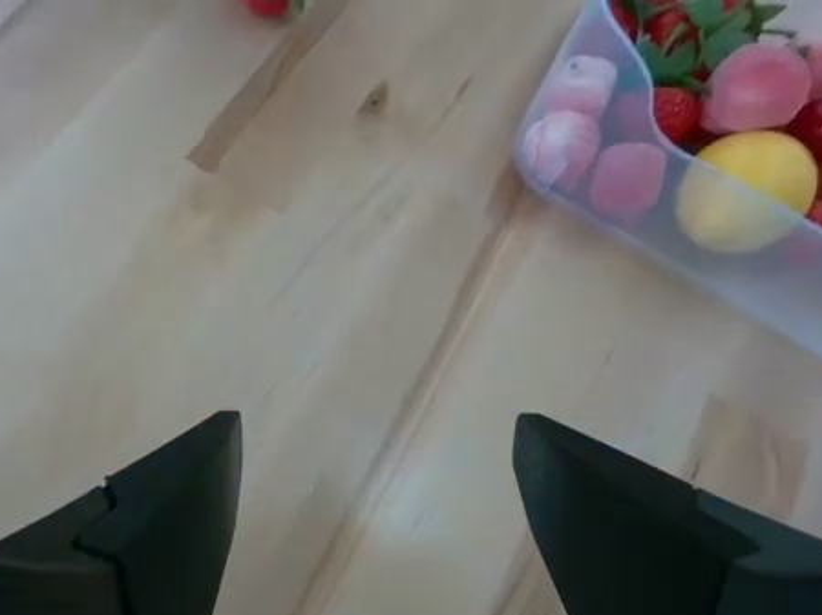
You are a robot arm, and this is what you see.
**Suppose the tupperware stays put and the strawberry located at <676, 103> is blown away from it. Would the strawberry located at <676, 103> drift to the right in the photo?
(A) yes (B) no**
B

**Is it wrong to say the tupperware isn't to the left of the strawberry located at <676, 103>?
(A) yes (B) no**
B

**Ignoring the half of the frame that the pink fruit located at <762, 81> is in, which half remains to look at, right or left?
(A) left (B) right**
A

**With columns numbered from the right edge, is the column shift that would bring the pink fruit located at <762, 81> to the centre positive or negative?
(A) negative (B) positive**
B

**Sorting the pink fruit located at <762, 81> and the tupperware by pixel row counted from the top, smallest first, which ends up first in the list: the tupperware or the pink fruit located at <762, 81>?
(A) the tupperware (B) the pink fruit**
B

